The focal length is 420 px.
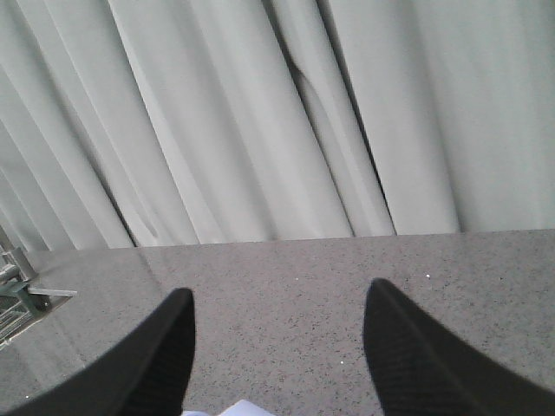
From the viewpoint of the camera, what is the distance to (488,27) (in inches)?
20.09

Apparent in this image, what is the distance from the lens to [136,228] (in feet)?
3.364

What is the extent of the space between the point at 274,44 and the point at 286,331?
0.422 meters

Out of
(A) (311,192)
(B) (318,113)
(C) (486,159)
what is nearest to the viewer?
(C) (486,159)

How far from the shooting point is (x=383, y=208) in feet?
2.232

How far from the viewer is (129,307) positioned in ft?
2.521

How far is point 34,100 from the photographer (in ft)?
3.125

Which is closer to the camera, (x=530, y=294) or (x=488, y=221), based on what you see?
(x=530, y=294)

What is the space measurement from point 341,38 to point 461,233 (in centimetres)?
32.9

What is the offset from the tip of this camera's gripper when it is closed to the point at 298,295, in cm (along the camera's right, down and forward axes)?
(2.5, 11.0, 50.1)

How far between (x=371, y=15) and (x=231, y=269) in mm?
471

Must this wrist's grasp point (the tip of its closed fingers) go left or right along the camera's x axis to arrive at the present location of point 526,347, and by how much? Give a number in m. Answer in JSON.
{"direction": "right", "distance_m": 0.235}

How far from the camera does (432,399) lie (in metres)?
0.071

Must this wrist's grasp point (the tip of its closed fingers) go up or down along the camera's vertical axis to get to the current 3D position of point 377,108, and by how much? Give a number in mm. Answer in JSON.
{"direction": "up", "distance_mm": 160}

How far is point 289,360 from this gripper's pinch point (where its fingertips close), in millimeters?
415

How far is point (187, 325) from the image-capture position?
0.102 metres

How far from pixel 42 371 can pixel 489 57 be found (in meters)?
0.781

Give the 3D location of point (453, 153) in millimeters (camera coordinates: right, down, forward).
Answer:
(245, -64, 607)

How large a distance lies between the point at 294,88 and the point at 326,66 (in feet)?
0.251

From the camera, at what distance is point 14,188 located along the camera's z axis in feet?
3.915

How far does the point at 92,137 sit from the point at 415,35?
0.703 m

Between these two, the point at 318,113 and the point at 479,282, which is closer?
the point at 479,282

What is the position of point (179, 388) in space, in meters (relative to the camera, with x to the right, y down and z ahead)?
(-0.023, 0.043, 0.096)

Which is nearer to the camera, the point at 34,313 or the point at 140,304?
the point at 140,304

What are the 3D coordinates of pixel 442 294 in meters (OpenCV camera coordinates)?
(0.196, 0.116, 0.518)

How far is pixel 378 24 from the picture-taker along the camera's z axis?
56.0cm

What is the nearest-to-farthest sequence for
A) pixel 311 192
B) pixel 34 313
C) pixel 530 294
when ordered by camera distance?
pixel 530 294 → pixel 311 192 → pixel 34 313
